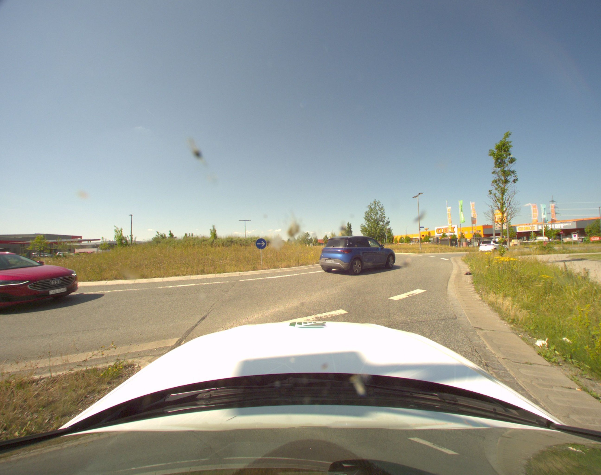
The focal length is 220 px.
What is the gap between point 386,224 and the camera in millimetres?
48734

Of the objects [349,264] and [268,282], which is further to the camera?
[349,264]

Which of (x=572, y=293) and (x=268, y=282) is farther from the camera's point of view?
(x=268, y=282)

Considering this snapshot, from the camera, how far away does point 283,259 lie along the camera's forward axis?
41.3ft

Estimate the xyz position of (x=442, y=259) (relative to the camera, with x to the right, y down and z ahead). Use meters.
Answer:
(9.38, 1.57, 15.35)

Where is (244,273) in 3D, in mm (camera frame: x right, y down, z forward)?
(-2740, 1686, 10208)

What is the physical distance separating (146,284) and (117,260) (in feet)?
24.4

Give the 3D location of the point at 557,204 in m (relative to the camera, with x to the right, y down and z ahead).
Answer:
(58.97, -7.37, 52.39)

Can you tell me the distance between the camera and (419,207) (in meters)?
27.2

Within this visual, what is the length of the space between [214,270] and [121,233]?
48456 mm

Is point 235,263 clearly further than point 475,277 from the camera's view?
Yes

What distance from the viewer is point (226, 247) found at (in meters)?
15.9

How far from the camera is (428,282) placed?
283 inches

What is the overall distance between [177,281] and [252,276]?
9.45 ft

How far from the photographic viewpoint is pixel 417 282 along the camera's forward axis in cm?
722

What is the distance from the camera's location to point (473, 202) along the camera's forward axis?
45.2 m

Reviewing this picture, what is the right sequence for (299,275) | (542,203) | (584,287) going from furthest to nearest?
(542,203) > (299,275) > (584,287)

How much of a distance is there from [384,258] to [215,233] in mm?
14888

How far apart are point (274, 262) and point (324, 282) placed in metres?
5.35

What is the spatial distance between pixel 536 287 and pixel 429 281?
8.13 ft

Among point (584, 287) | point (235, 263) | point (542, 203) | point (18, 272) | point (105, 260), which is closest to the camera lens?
point (584, 287)

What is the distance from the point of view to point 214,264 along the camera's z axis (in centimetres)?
1238

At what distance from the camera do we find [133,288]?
770 centimetres
